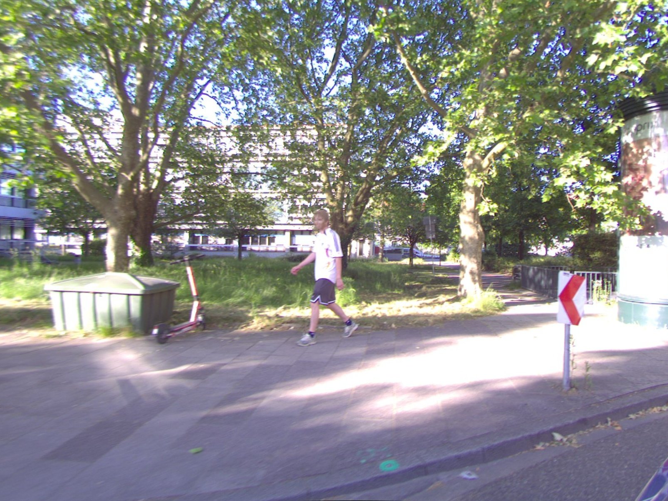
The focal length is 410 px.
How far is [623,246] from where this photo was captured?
27.0ft

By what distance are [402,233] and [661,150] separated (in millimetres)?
26248

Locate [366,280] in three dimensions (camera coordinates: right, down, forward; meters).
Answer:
(1.26, 1.10, 15.81)

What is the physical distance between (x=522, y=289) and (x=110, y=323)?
1326 cm

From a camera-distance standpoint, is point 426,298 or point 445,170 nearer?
point 426,298

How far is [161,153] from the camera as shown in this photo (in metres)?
21.7

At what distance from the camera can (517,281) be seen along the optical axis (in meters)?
16.4

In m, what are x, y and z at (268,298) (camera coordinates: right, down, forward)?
(-1.49, 1.05, 9.56)

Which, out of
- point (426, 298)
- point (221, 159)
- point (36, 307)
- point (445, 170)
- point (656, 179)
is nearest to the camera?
point (656, 179)

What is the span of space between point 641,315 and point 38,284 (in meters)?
13.5

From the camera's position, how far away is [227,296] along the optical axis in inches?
386

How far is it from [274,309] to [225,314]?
3.80 feet

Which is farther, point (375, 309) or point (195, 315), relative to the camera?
point (375, 309)

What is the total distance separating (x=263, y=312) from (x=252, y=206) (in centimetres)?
1845

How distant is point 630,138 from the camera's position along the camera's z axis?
797cm

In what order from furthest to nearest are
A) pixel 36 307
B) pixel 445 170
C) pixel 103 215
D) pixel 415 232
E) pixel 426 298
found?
pixel 415 232
pixel 445 170
pixel 103 215
pixel 426 298
pixel 36 307

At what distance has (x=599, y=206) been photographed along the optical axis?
6691mm

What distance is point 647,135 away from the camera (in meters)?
7.64

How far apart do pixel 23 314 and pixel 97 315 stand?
87.1 inches

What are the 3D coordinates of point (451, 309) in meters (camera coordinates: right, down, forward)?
(2.45, 1.19, 8.53)

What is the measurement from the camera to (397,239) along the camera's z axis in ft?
116

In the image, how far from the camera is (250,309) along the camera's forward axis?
27.9 ft

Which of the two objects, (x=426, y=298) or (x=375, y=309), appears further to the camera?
(x=426, y=298)
